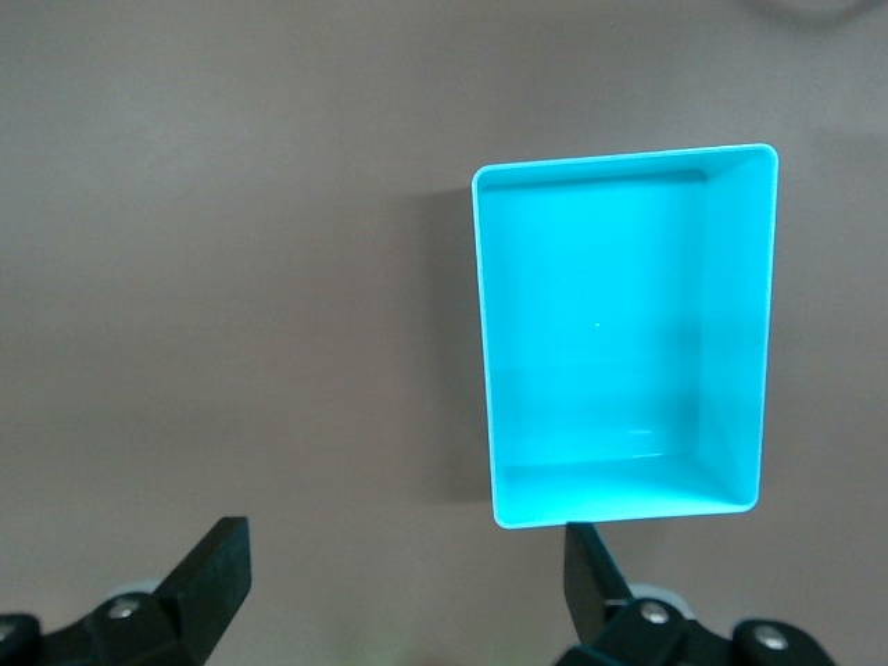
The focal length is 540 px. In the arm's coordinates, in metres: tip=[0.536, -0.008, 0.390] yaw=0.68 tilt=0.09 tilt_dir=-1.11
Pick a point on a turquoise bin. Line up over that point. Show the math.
Turquoise bin: pixel (625, 264)
Going straight down, the gripper lands at: (440, 314)
Error right in the picture ~ 0.187 m
Error up in the picture ~ 0.051 m
Picture right, in the arm's axes = (cos(yaw), sin(yaw)) = (cos(0.68), sin(0.68)) = (0.778, 0.629)
Picture up, in the arm's axes = (-sin(yaw), cos(yaw)) = (-0.629, 0.778)
Move = error right * picture right + error up * picture up = 0.187 * (0.778, 0.629) + 0.051 * (-0.629, 0.778) = (0.113, 0.157) m
Target = tip + move = (0.536, -0.008) + (0.113, 0.157) = (0.649, 0.149) m
Distance to move = sqrt(0.113**2 + 0.157**2) = 0.193 m
Lined up before moving (within 0.02 m)? 0.193 >= 0.02, so no
